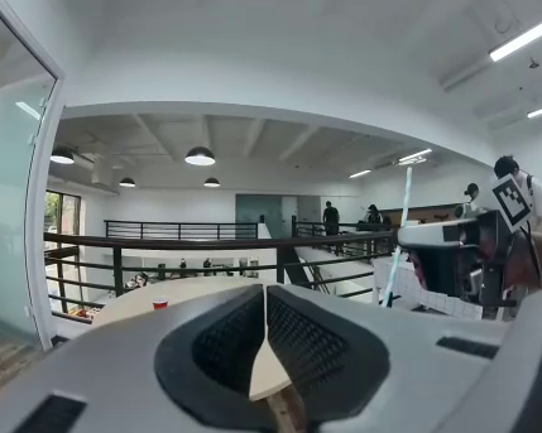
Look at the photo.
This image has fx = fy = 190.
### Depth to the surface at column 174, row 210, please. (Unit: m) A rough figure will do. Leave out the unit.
6.1

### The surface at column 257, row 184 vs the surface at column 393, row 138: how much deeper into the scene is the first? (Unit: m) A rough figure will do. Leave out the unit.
4.8

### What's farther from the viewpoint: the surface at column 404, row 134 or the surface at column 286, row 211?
surface at column 286, row 211

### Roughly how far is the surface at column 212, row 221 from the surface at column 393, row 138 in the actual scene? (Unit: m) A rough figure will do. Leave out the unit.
5.8

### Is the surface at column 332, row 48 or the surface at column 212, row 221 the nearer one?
surface at column 332, row 48

